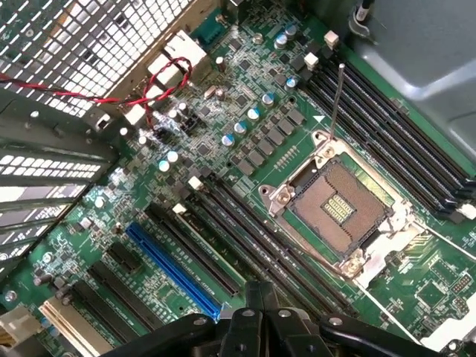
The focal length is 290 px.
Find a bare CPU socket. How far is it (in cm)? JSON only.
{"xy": [338, 205], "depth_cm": 21.4}
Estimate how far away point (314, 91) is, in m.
0.209
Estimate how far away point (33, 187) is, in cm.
16.5
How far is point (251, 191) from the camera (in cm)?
21.7
